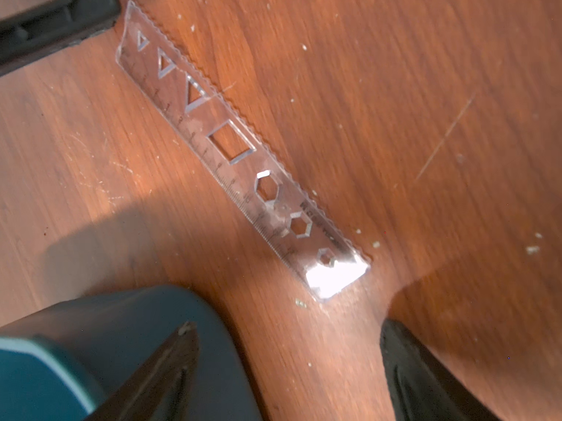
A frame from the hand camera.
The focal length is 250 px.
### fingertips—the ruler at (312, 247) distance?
The separation between the fingertips and the ruler at (312, 247) measures 34 mm.

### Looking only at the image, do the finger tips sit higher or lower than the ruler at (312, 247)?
The finger tips are lower in the image.

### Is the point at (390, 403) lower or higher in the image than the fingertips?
In the image, the point at (390, 403) appears lower than the fingertips.

